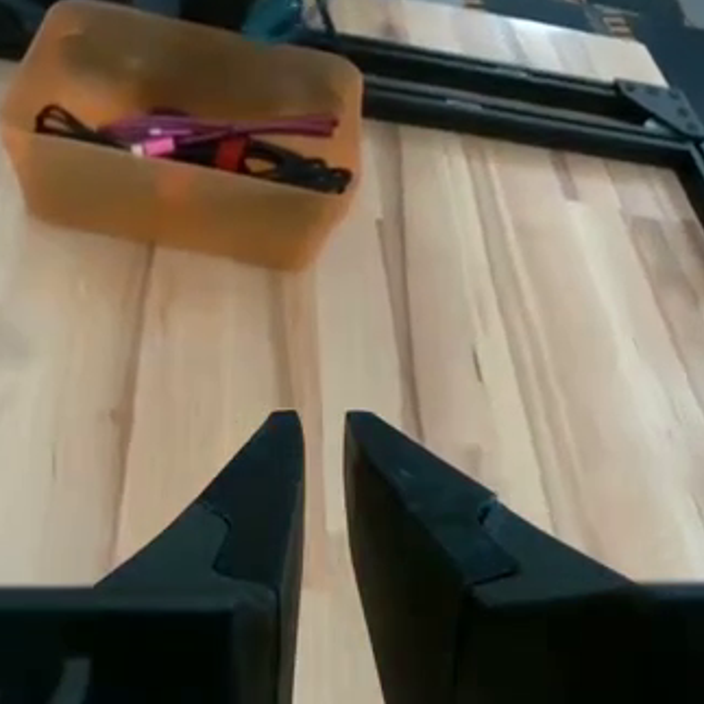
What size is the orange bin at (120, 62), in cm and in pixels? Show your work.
True size ≈ 18.7 cm
Opposite edges: (4, 98), (359, 169)
Size in pixels = √((359 - 4)² + (169 - 98)²) = 362 px
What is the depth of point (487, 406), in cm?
37.6
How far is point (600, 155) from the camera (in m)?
0.535
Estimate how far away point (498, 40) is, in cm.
60.7
